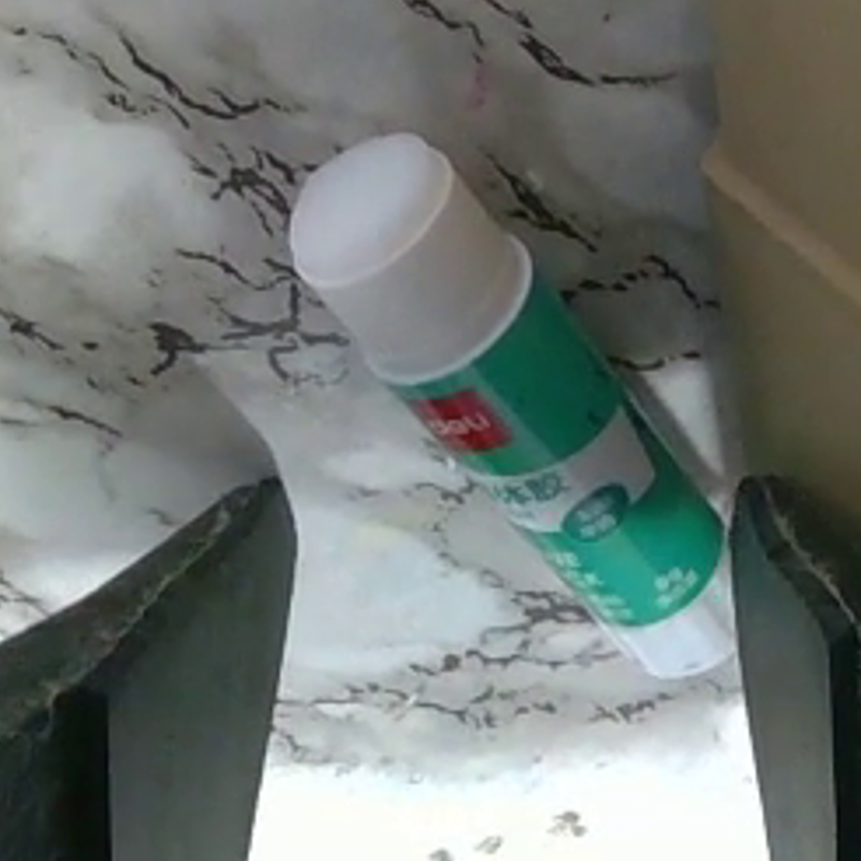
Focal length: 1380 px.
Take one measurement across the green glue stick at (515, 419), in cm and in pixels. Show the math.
Actual span ≈ 1.8 cm
Edge pixels: (466, 463), (594, 349)
Apparent span = √((594 − 466)² + (463 − 349)²) = 171 px
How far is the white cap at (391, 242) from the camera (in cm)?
13.7
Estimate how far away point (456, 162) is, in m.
0.14
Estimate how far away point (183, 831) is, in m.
0.11
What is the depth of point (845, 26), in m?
0.11
